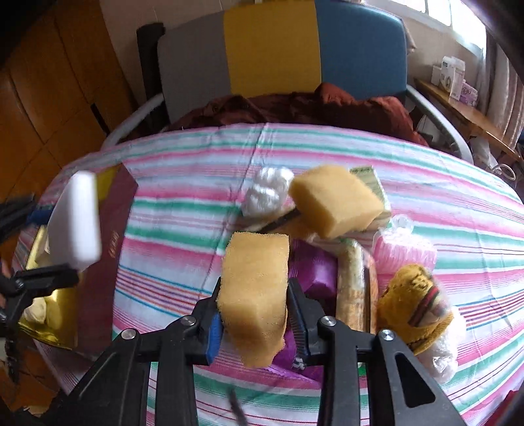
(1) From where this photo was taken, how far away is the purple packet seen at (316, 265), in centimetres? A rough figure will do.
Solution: 15 centimetres.
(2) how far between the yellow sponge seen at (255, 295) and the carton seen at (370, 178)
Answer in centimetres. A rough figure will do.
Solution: 19 centimetres.
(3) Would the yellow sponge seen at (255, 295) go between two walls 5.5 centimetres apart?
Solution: Yes.
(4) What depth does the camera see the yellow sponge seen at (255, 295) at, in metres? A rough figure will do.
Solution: 0.09 metres.
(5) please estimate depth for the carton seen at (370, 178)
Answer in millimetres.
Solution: 197 millimetres.
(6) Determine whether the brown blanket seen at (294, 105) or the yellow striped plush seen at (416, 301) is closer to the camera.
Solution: The yellow striped plush.
